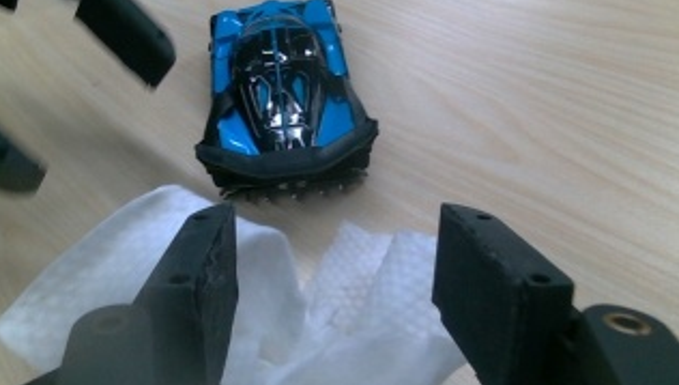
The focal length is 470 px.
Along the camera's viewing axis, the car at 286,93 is 7.5 inches out.
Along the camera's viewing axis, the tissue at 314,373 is 5.3 inches out.
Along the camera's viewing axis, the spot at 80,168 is 8.3 inches out.
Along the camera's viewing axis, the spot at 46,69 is 10.5 inches out.
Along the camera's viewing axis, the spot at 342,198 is 7.6 inches out.
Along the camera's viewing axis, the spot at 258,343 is 5.5 inches out.
